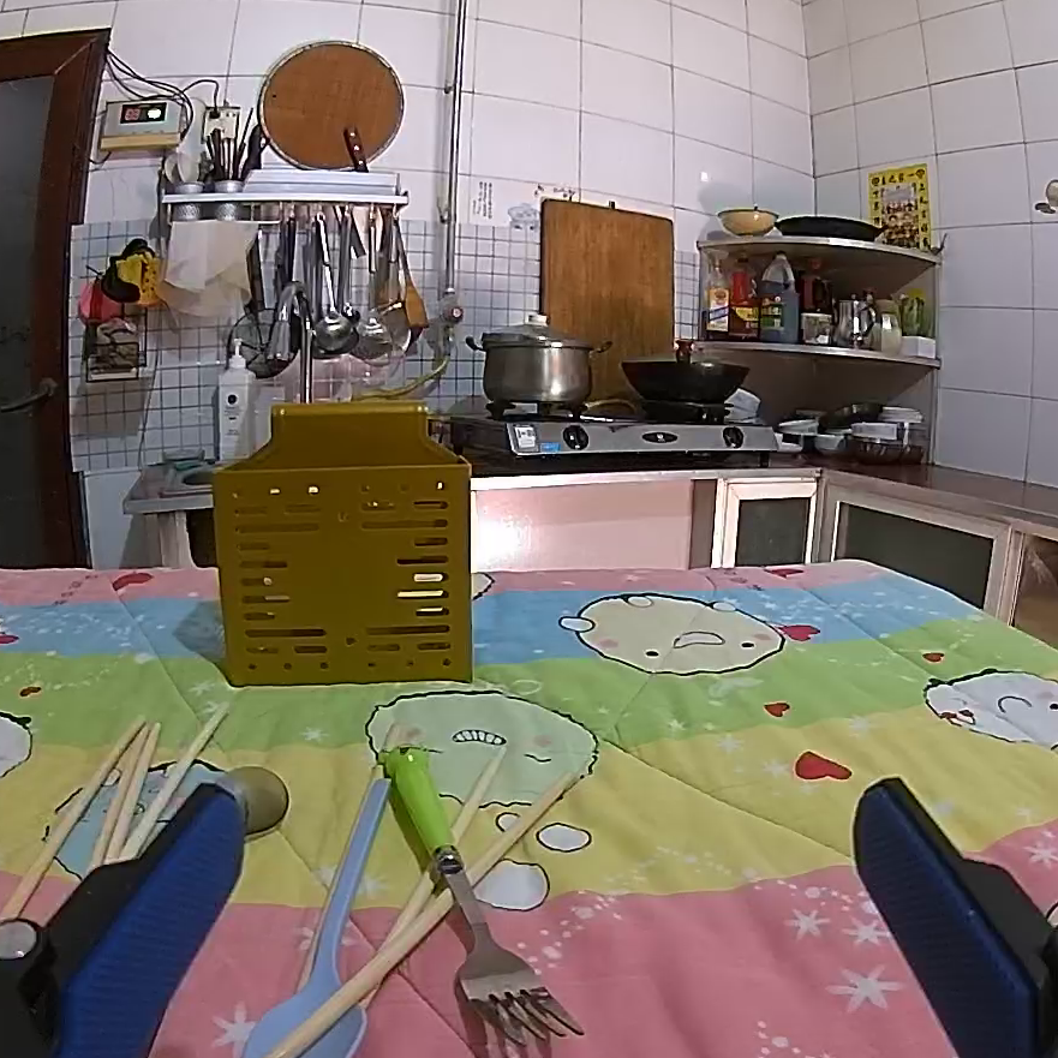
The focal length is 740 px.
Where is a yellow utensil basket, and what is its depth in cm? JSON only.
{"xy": [345, 524], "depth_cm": 41.3}
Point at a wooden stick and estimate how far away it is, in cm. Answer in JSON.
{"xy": [77, 806], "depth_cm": 26.4}
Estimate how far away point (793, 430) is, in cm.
217.9
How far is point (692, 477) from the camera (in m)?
1.548
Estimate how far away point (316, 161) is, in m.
1.564
